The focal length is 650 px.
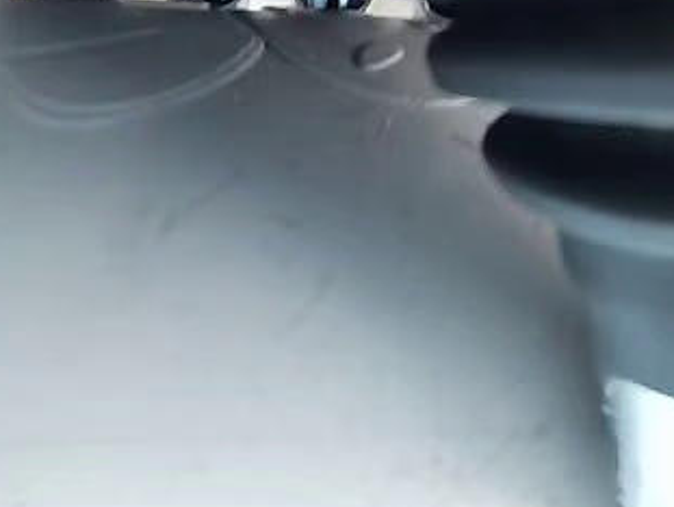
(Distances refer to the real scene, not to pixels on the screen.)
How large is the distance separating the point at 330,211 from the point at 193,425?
0.097 ft

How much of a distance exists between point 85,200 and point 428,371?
45 mm

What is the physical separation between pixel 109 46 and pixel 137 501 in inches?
2.21

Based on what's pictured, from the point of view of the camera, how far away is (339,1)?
0.318ft

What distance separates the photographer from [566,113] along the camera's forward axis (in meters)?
0.061

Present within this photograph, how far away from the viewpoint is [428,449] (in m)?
0.078

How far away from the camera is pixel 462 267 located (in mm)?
81

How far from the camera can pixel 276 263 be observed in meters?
0.078

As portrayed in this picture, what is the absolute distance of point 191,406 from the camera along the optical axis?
7.4 cm

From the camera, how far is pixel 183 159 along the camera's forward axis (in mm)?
78

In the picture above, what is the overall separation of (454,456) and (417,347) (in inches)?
0.52

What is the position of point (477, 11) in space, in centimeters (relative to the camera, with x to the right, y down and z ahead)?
(1.4, -2.4, 6.4)

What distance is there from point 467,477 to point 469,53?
0.158ft

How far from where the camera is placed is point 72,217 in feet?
0.245

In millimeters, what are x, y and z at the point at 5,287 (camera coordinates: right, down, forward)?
(-38, 4, 73)

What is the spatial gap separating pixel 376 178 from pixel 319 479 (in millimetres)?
37

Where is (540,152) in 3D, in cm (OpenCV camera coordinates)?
(2.1, -1.0, 6.7)

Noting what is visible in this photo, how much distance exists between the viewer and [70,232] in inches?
2.93
